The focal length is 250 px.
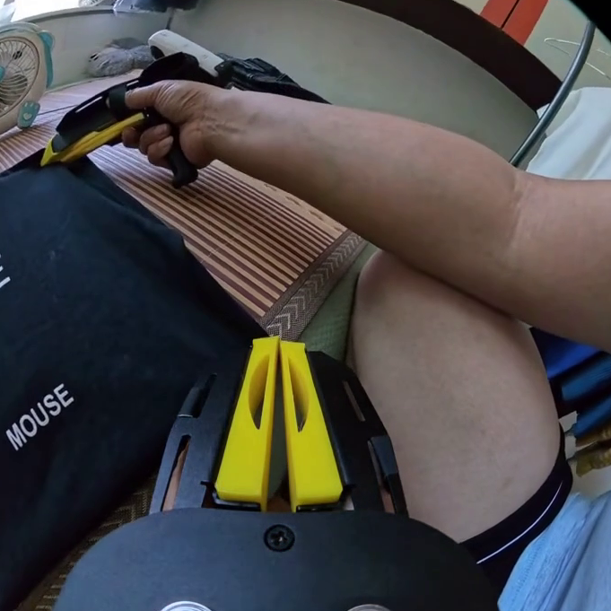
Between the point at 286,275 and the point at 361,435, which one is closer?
the point at 361,435

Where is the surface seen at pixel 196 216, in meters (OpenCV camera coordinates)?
(-0.128, -0.111, 0.282)

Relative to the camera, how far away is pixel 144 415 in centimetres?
12.8

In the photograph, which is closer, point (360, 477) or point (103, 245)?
point (360, 477)

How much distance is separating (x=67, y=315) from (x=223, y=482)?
181 mm

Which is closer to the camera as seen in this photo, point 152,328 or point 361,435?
point 361,435

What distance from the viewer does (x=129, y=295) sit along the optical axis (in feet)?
0.554

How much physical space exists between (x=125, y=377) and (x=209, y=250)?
0.530ft

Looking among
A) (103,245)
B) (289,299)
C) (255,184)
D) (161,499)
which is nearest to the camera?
(161,499)

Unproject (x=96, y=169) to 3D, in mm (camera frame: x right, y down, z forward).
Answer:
(-261, -193, 237)

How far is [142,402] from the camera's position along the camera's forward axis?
13.2cm

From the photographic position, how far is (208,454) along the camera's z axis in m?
0.061

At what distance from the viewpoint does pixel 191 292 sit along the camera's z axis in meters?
0.193

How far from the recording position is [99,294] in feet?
0.517

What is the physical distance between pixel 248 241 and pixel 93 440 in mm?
250

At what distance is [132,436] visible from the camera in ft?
0.385

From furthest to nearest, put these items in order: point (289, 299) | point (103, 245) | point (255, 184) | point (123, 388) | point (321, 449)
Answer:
point (255, 184), point (289, 299), point (103, 245), point (123, 388), point (321, 449)

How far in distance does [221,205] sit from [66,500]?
0.346 m

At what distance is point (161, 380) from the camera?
0.477 feet

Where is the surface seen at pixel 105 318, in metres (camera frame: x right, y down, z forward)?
(-0.146, 0.005, 0.150)

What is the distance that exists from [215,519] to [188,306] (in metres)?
0.170

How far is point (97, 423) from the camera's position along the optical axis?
11.0 cm
